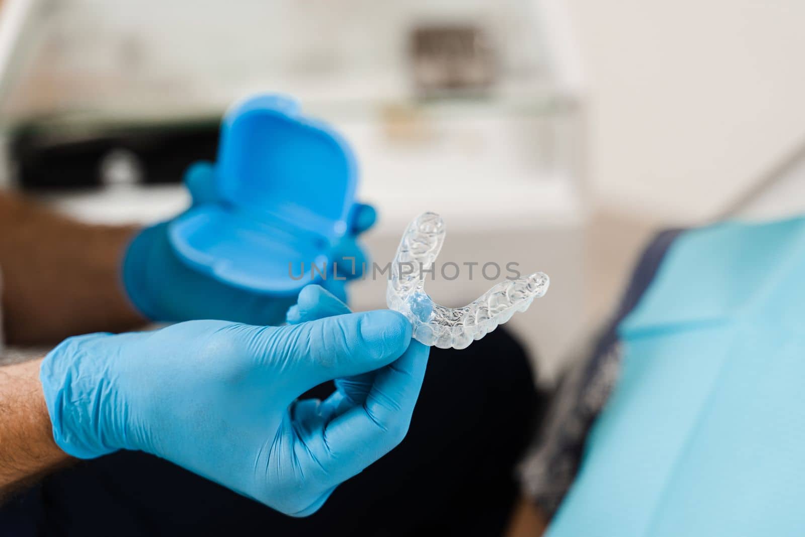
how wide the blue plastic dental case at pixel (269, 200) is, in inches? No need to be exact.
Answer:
about 3 in
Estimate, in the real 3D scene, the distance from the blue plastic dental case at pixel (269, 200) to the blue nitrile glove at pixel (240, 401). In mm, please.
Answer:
about 195 mm
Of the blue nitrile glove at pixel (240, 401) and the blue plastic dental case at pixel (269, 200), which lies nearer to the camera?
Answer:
the blue nitrile glove
